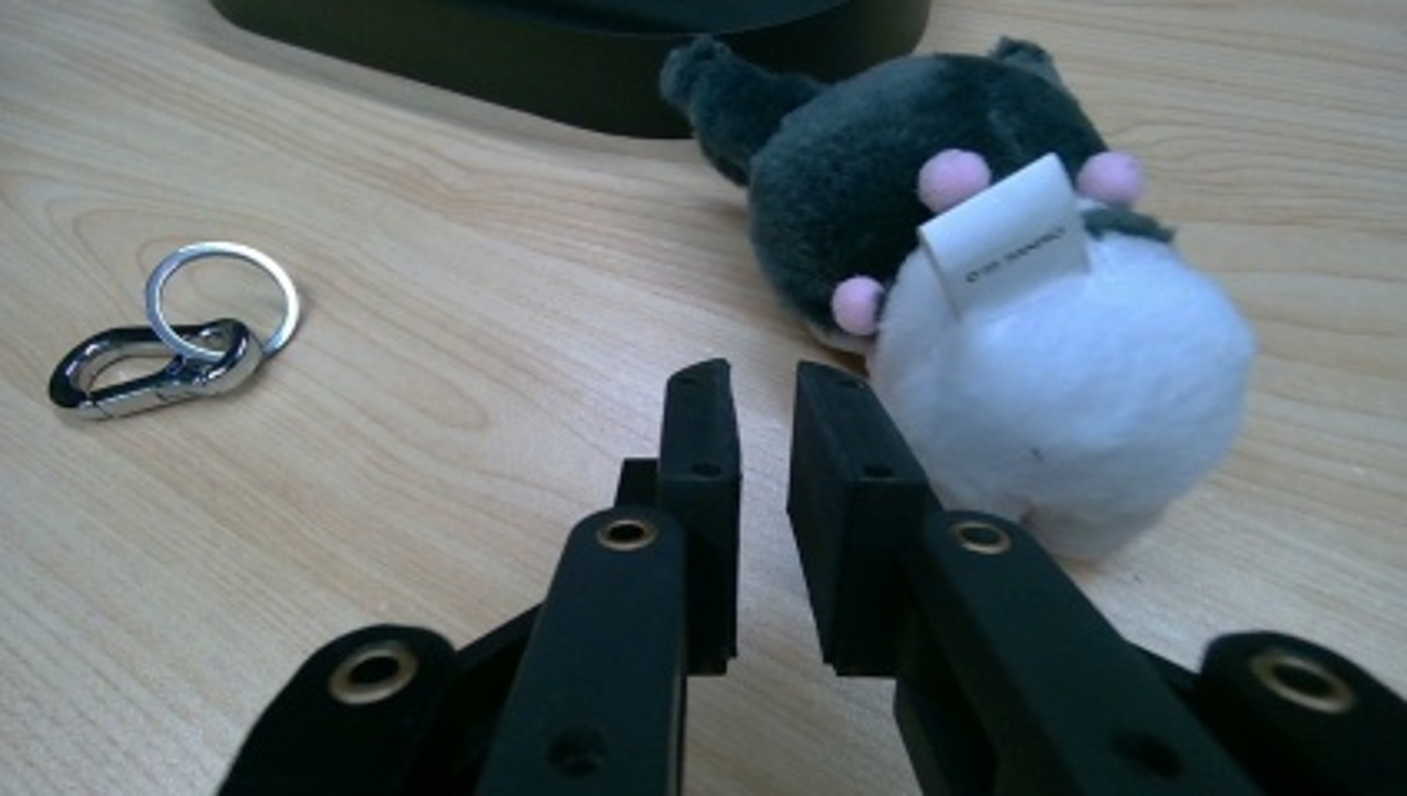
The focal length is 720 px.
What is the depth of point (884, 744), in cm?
11.2
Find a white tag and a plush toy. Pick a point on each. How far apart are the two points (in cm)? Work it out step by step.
White tag: at (1007, 233), depth: about 8.9 cm
Plush toy: at (997, 276), depth: about 9.2 cm
Difference in the image plane: about 0.5 cm
Depth difference = 9.2 - 8.9 = 0.3 cm
Distance = sqrt(difference in the image plane^2 + depth difference^2) = sqrt(0.5^2 + 0.3^2) = 0.6 cm
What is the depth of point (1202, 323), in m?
0.09
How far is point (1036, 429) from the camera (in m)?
0.09
